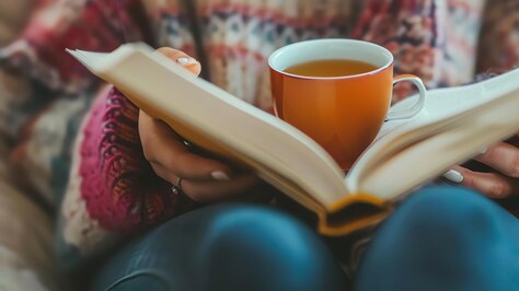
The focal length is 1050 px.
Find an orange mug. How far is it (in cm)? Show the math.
Pixel: (338, 95)
Edges: (270, 77), (417, 113)
Apparent span = √((417 − 270)² + (113 − 77)²) = 151 px
Real span ≈ 9.6 cm
Distance from the camera = focal length × real span / apparent span = 1050 × 9.6 / 151 = 66.8 cm
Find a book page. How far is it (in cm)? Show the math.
Pixel: (220, 120)
Edges: (71, 53), (347, 190)
Apparent span = √((347 − 71)² + (190 − 53)²) = 308 px
Real span ≈ 18.2 cm
Distance from the camera = focal length × real span / apparent span = 1050 × 18.2 / 308 = 62.0 cm
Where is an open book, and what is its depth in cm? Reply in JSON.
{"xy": [383, 158], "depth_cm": 63.5}
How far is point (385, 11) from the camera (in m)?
0.884
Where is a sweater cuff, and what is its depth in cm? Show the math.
Pixel: (112, 182)
Edges: (103, 249), (120, 94)
Apparent span = √((120 − 103)² + (249 − 94)²) = 156 px
Real span ≈ 10.9 cm
Distance from the camera = focal length × real span / apparent span = 1050 × 10.9 / 156 = 73.4 cm
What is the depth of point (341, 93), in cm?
65.5
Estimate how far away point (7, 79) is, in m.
0.894
